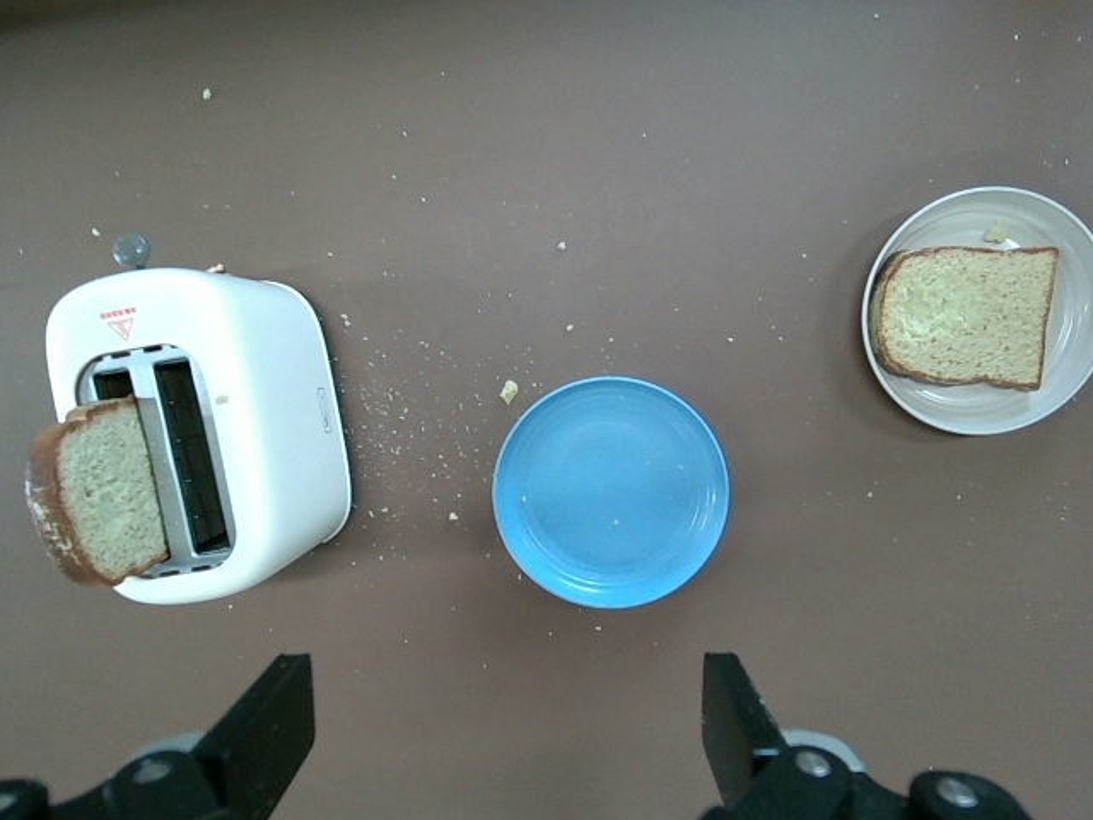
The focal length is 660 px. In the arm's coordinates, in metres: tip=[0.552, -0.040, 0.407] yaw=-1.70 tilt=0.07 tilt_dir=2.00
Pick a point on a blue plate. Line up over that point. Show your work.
Blue plate: pixel (612, 474)
Where the gripper would land: (568, 431)
Gap right in the image ≈ 0.037 m
Gap up in the image ≈ -0.039 m
Image right, in the arm's axes = (cos(yaw), sin(yaw)) = (cos(-1.70), sin(-1.70)) = (-0.129, -0.992)
Image up, in the arm's axes = (-sin(yaw), cos(yaw)) = (0.992, -0.129)
Move = gap right × image right + gap up × image up = 0.037 × (-0.129, -0.992) + (-0.039) × (0.992, -0.129) = (-0.043, -0.032) m
Goal = tip + move = (0.552, -0.040) + (-0.043, -0.032) = (0.509, -0.072) m
Length of the move = √((-0.043)² + (-0.032)²) = 0.054 m
Lined up already (within 0.02 m)? 0.054 ≥ 0.02, so no
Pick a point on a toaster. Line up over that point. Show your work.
Toaster: pixel (222, 359)
Where the gripper would land: (568, 431)
Gap right in the image ≈ -0.215 m
Gap up in the image ≈ 0.071 m
Image right, in the arm's axes = (cos(yaw), sin(yaw)) = (cos(-1.70), sin(-1.70)) = (-0.129, -0.992)
Image up, in the arm's axes = (-sin(yaw), cos(yaw)) = (0.992, -0.129)
Move = gap right × image right + gap up × image up = -0.215 × (-0.129, -0.992) + 0.071 × (0.992, -0.129) = (0.098, 0.204) m
Goal = tip + move = (0.552, -0.040) + (0.098, 0.204) = (0.650, 0.164) m
Length of the move = √(0.098² + 0.204²) = 0.226 m
Lined up already (within 0.02 m)? 0.226 ≥ 0.02, so no
